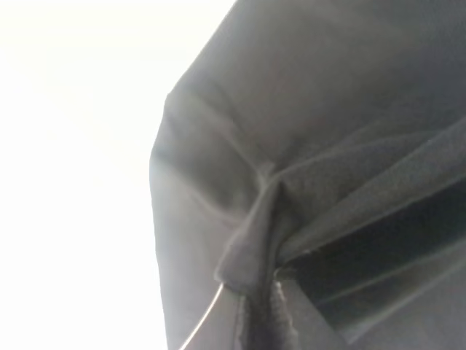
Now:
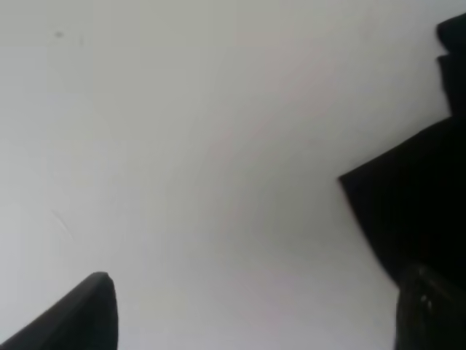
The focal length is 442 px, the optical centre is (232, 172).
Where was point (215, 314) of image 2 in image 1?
out of view
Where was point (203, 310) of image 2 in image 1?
out of view
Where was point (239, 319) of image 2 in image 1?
out of view
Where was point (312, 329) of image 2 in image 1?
out of view
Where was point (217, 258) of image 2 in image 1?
out of view
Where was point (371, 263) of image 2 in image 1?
out of view
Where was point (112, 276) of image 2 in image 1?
out of view
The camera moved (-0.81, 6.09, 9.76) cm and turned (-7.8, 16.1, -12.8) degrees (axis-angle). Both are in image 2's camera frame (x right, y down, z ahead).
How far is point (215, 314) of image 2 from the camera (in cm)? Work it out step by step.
Same point in image 1: out of view, so can't triangulate
Estimated depth ≈ 20.1 cm
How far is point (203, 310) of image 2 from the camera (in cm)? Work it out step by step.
Same point in image 1: out of view, so can't triangulate
Estimated depth ≈ 20.0 cm
